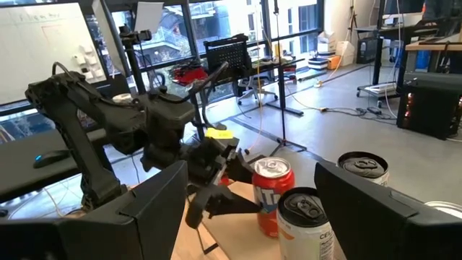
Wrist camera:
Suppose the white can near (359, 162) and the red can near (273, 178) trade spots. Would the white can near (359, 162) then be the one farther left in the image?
Yes
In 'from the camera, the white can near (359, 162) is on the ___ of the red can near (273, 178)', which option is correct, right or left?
Right
